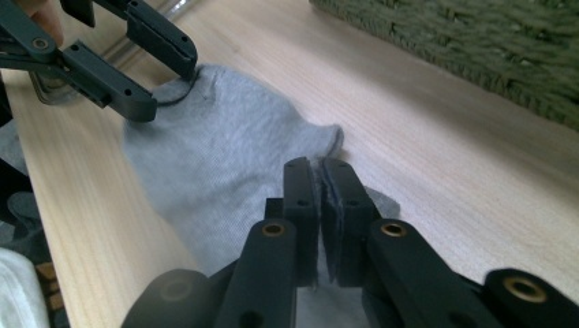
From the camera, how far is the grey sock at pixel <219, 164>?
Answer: 134 millimetres
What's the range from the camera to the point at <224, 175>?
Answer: 127 millimetres
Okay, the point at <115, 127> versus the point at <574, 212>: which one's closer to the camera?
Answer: the point at <574, 212>
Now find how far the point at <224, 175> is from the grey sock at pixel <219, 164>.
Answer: 9 millimetres
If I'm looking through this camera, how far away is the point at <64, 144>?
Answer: 193 millimetres
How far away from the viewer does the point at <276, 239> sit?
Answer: 63 millimetres
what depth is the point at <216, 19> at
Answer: 203 millimetres
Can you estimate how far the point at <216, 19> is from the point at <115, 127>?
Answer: 98 millimetres
